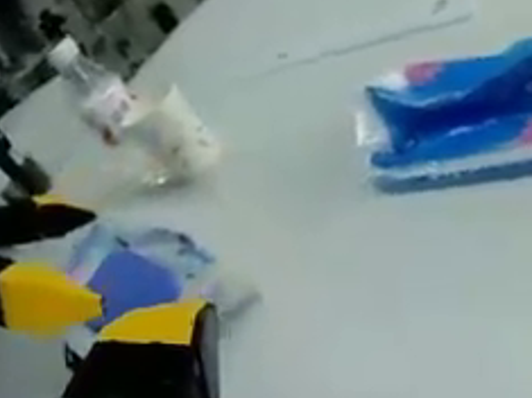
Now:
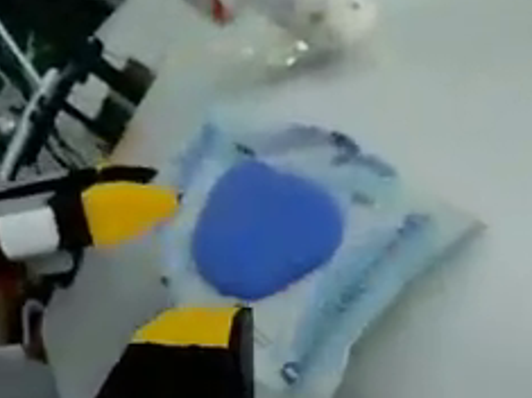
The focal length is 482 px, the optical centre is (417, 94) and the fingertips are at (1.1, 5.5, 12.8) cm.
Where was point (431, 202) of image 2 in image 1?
[231, 279]
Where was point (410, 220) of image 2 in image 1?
[216, 288]
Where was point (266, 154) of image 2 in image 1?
[136, 247]
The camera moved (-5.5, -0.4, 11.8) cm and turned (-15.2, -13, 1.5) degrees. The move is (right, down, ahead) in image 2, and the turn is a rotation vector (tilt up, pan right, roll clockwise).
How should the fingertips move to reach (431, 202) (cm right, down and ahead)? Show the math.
Same point in image 1: (231, 279)
Lens distortion: too large to triangulate
Estimated depth: about 20.3 cm
Right of the camera = (x - centre x) * depth / focal length = (431 - 417) * 20.3 / 482 = 0.6 cm
Down from the camera = (y - centre y) * depth / focal length = (202 - 94) * 20.3 / 482 = 4.5 cm
Offset = (right, down, depth) - fingertips = (0.6, 4.5, 20.3) - (1.1, 5.5, 12.8) = (-0.5, -1.0, 7.5) cm
Would closing now pinch that exact spot? no
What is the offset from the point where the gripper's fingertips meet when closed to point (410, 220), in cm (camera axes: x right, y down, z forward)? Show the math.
Same point in image 1: (216, 288)
Lens distortion: too large to triangulate
Estimated depth: about 19.2 cm
Right of the camera = (x - centre x) * depth / focal length = (410 - 417) * 19.2 / 482 = -0.3 cm
Down from the camera = (y - centre y) * depth / focal length = (220 - 94) * 19.2 / 482 = 5.0 cm
Offset = (right, down, depth) - fingertips = (-0.3, 5.0, 19.2) - (1.1, 5.5, 12.8) = (-1.4, -0.5, 6.4) cm
Would closing now pinch that exact spot? no
